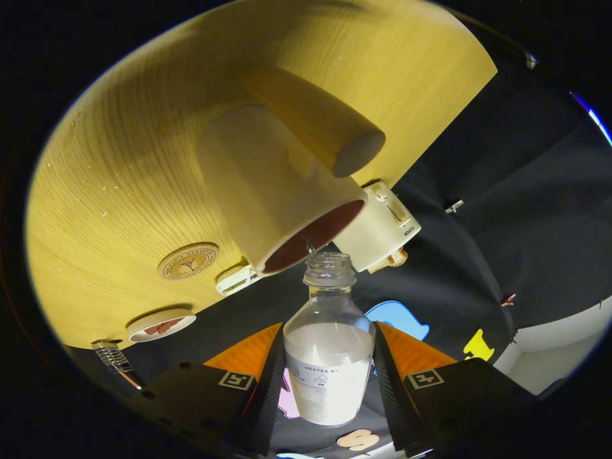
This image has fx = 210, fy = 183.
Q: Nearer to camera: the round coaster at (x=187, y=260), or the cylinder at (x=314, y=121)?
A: cylinder
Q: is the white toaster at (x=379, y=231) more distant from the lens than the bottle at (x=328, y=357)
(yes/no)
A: Yes.
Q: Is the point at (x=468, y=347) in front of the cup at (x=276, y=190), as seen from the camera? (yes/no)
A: No.
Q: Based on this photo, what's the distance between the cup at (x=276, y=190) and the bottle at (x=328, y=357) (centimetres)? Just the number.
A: 10.1
